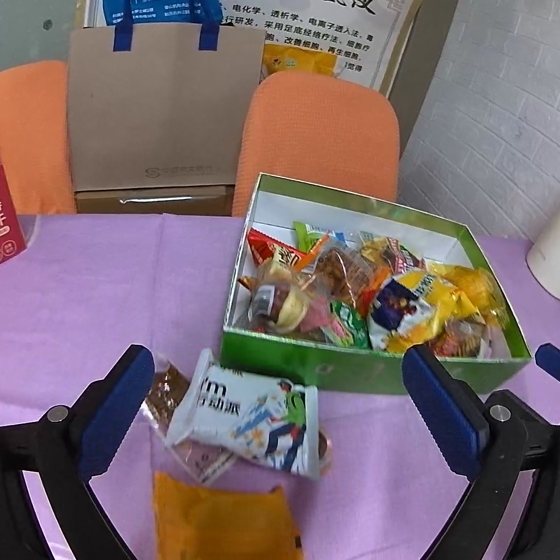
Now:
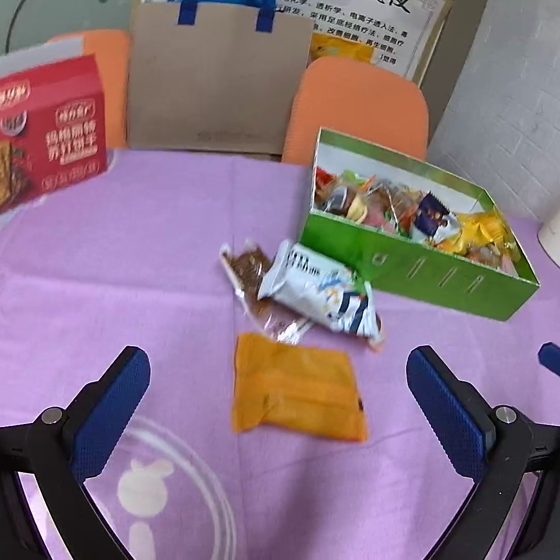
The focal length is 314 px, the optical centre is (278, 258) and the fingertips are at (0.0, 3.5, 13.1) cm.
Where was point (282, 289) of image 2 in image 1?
[190, 437]
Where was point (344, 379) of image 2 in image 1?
[274, 526]
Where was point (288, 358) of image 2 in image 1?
[206, 509]
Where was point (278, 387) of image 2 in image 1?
[195, 544]
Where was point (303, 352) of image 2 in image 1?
[225, 500]
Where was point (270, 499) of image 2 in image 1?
out of view
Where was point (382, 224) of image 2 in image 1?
[328, 322]
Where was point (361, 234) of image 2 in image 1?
[296, 347]
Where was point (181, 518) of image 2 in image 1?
out of view
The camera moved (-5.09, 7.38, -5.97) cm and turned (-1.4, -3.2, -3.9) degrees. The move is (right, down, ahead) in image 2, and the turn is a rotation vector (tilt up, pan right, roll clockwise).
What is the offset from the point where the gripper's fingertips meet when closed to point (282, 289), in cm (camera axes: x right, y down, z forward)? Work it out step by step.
Same point in image 1: (190, 437)
Lens distortion: too large to triangulate
Depth ≈ 22.4 cm
Right of the camera = (x − centre x) × depth ÷ focal length = (282 − 278) × 22.4 ÷ 314 = 0.3 cm
Down from the camera = (y − centre y) × depth ÷ focal length = (289 − 258) × 22.4 ÷ 314 = 2.2 cm
From the fingertips = (right, down, depth) − fingertips = (0.3, 2.2, 22.4) − (0.0, 3.5, 13.1) = (0.3, -1.3, 9.3) cm
If I closed now, would that point be between the fingertips? no
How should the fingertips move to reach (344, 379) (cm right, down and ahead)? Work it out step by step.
Same point in image 1: (274, 526)
Lens distortion: too large to triangulate
Depth ≈ 20.3 cm
Right of the camera ≈ 4.6 cm
Down from the camera ≈ 8.3 cm
From the fingertips = (right, down, depth) − fingertips = (4.6, 8.3, 20.3) − (0.0, 3.5, 13.1) = (4.6, 4.8, 7.2) cm
If I closed now, would that point be between the fingertips? no
